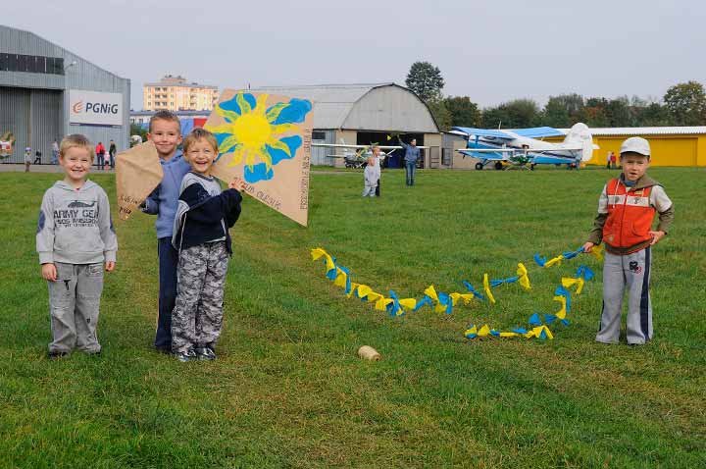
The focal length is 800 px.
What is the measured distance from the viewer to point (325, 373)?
236 inches

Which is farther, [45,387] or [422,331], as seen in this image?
[422,331]

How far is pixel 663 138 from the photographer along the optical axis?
75062mm

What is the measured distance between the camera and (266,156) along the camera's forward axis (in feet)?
21.7

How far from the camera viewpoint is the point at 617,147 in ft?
252

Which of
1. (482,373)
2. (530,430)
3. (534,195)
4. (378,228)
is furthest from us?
(534,195)

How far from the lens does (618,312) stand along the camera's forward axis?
23.7 feet

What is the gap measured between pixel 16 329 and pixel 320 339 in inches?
109

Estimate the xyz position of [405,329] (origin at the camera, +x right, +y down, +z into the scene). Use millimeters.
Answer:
(514, 926, 7805)

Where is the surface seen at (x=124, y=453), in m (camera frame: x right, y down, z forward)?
(-1.22, 1.17, 4.25)

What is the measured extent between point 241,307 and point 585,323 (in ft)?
11.9

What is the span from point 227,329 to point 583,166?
56141mm

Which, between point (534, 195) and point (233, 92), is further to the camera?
point (534, 195)

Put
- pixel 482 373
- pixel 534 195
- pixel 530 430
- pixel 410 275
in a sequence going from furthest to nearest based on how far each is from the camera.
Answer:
pixel 534 195, pixel 410 275, pixel 482 373, pixel 530 430

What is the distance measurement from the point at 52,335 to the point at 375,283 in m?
4.91

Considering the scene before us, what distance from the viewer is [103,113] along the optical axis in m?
55.8

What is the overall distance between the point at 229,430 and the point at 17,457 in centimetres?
118

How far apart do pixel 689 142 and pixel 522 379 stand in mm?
74781

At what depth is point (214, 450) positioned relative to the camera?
440 cm

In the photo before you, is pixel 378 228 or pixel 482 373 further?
pixel 378 228

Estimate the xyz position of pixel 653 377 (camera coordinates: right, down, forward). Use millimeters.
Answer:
(2315, 1099, 6141)

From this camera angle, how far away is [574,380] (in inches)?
237

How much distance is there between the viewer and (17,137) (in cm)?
5731
